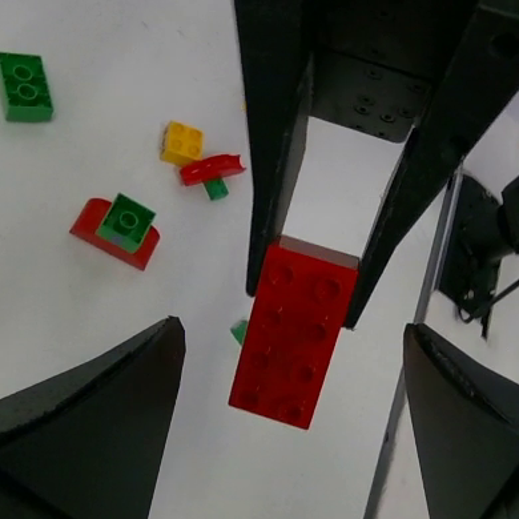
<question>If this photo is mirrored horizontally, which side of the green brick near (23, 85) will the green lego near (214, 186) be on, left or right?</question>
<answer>left</answer>
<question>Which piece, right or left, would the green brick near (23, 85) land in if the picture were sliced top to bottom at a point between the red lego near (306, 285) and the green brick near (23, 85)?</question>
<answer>left</answer>
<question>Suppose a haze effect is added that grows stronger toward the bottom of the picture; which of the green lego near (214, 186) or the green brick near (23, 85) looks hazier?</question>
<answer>the green lego</answer>
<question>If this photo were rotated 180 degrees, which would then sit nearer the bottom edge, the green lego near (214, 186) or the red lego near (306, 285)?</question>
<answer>the green lego</answer>
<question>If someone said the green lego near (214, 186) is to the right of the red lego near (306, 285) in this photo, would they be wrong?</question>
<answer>yes</answer>
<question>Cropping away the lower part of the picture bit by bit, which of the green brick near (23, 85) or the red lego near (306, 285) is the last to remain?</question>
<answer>the green brick</answer>
